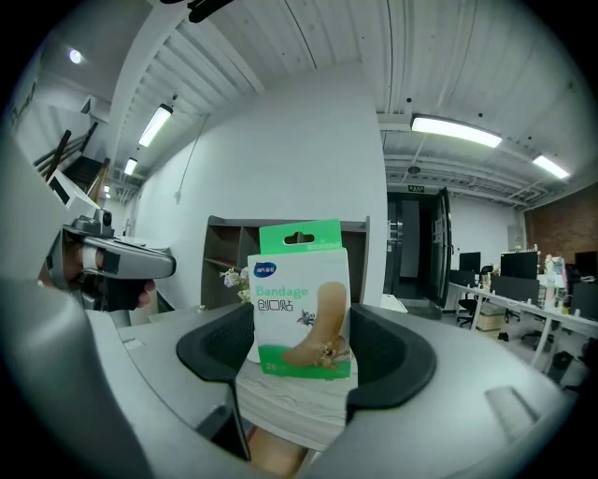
As far as I can tell, the bandage box seen at column 301, row 310 is 84 millimetres from the camera.
The distance from the camera to pixel column 420, row 191 is 2052 millimetres.
Measured from the camera, pixel column 307, row 214 is 671 millimetres away.
The distance between the lens and pixel column 330, row 163 is 660 millimetres.
In terms of distance to the camera, between pixel column 299, row 328 and pixel column 402, row 210 the larger belongs to pixel column 402, row 210.
In this image, the depth of pixel column 296, row 172 is roughly 723 millimetres.
As far as I can tell, pixel column 291, row 158 is 751 millimetres from the camera.
